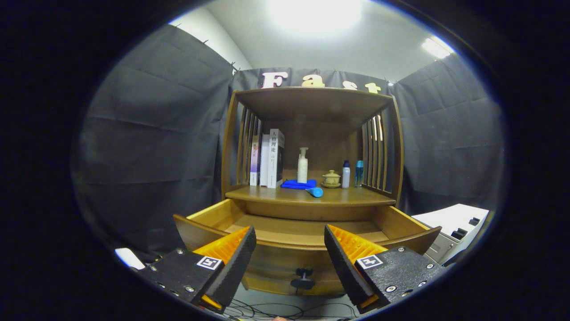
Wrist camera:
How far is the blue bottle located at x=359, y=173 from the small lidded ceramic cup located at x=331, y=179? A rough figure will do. 14 cm
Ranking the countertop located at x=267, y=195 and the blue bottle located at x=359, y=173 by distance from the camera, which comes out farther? the blue bottle
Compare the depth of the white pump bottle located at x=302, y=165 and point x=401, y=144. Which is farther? the white pump bottle located at x=302, y=165
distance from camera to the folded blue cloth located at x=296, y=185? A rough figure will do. 59 cm
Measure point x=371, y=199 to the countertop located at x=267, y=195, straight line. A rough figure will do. 33 cm
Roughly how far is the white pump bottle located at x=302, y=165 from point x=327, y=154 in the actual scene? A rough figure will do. 18 cm
